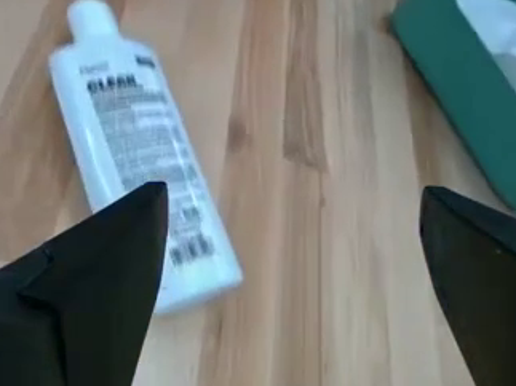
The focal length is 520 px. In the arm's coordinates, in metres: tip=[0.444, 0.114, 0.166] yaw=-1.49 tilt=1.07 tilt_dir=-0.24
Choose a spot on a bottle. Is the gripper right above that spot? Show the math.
Bottle: pixel (120, 112)
Going straight down, the gripper lands at: (74, 355)
Gap right in the image ≈ -0.007 m (as if seen from straight overhead; perspective puts the point's pixel right of the landing spot)
Gap up in the image ≈ 0.112 m
Image right, in the arm's axes = (cos(yaw), sin(yaw)) = (cos(-1.49), sin(-1.49)) = (0.081, -0.997)
Image up, in the arm's axes = (-sin(yaw), cos(yaw)) = (0.997, 0.081)
Move = gap right * image right + gap up * image up = -0.007 * (0.081, -0.997) + 0.112 * (0.997, 0.081) = (0.111, 0.016) m
Target = tip + move = (0.444, 0.114) + (0.111, 0.016) = (0.555, 0.130) m
Length of the move = sqrt(0.111^2 + 0.016^2) = 0.112 m
Lined up (within 0.02 m)? 0.112 >= 0.02, so no
